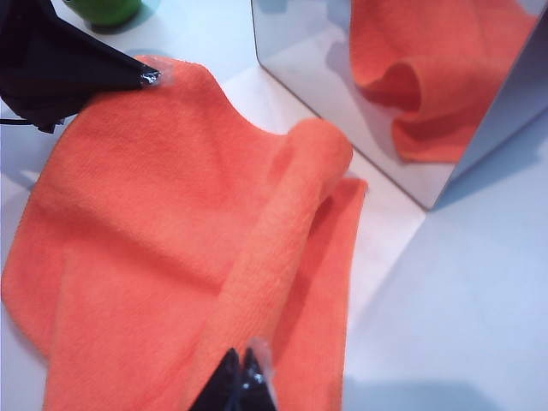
### In this picture, how far from the camera is point (x=352, y=38)?
(1) 21.3 cm (2) 31.2 cm
(1)

### In this picture, how far from the camera is point (x=280, y=46)?
(1) 15.6 cm (2) 8.4 cm (3) 29.2 cm
(3)

### In this picture, how far from the camera is point (x=415, y=357)?
(1) 15.2 cm (2) 22.0 cm
(2)

### In this picture, how far from the camera is point (x=369, y=149)?
(1) 27.3 cm (2) 14.7 cm
(1)

